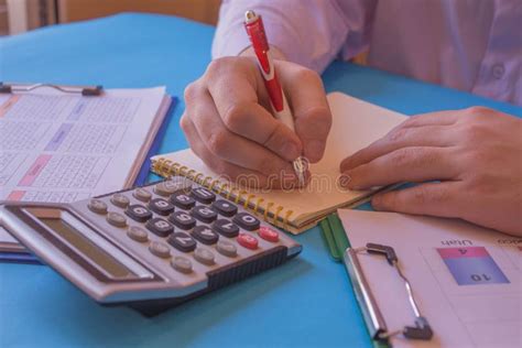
Operator: Camera distance of the clipboard metal clip at column 371, row 302?
Options: 0.140 m | 0.513 m | 0.073 m | 0.268 m
Robot: 0.513 m
Operator: Okay, and how long is the red pen at column 271, row 78?
Options: 0.130 m | 0.494 m | 0.964 m | 0.253 m
Robot: 0.130 m
